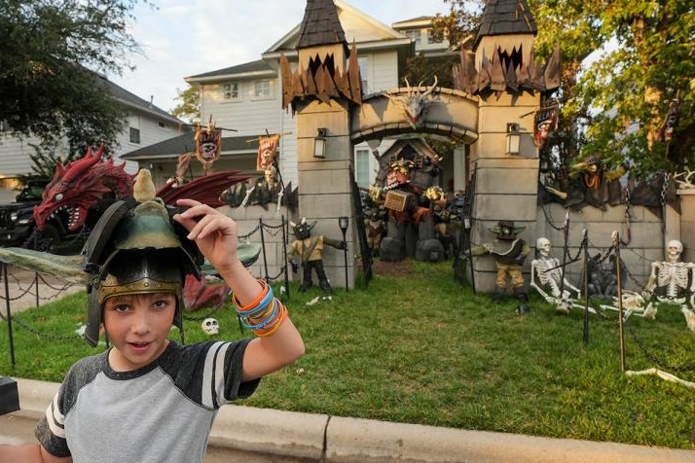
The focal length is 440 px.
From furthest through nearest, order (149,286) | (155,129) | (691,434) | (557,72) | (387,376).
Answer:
(155,129) > (557,72) > (387,376) > (691,434) > (149,286)

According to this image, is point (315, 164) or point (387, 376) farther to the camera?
point (315, 164)

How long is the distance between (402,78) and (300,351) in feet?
66.3

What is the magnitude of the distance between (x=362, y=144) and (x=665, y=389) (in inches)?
642

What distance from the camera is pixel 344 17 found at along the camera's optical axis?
18.6 metres

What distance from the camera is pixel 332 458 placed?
11.2ft

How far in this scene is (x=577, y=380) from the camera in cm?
463

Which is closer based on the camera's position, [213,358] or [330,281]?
[213,358]

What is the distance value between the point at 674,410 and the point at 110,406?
14.8 feet

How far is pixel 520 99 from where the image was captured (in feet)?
27.1

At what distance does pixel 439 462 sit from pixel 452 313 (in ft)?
13.5

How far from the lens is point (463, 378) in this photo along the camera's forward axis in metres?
4.75

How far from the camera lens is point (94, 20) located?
12.8 m

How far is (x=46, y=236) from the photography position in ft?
35.0

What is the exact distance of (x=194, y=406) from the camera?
143 centimetres

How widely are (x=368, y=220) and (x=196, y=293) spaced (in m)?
7.90

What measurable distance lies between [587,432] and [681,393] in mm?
1465

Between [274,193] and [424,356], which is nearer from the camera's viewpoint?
[424,356]

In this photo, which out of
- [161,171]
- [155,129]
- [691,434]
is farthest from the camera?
[155,129]

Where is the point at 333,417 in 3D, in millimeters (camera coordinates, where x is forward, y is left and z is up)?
(3712, 133, -1568)

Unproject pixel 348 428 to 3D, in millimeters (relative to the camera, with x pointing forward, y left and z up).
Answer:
(3541, 2, -1575)

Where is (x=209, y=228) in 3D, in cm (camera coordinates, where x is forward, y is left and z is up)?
(117, 38, 1)

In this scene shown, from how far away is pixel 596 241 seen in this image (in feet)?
28.3
